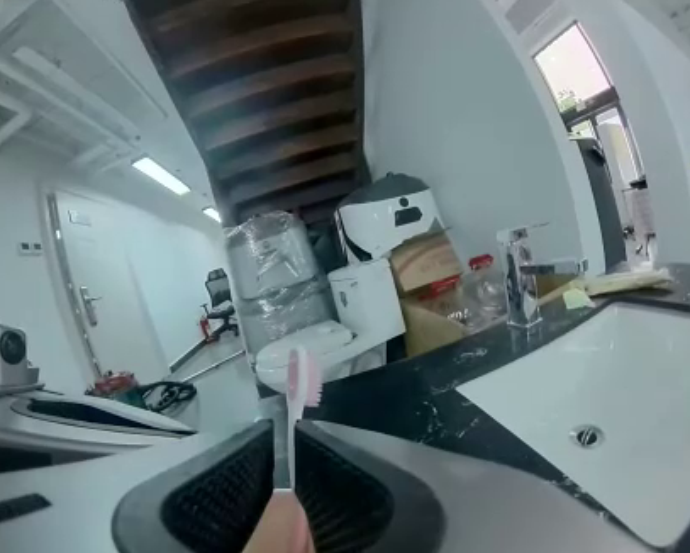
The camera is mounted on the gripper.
When the spot at pixel (216, 111) and the spot at pixel (412, 299) are compared by distance to the camera, the closer is the spot at pixel (412, 299).
The spot at pixel (78, 321) lies at roughly 1.3 m from the camera.
The camera depth at the spot at pixel (485, 214) is 1.3 m.
Of the spot at pixel (265, 148) and the spot at pixel (163, 240), the one with the larger depth is the spot at pixel (163, 240).
The distance between the camera and the spot at pixel (390, 111) comes out to 1.7 m.
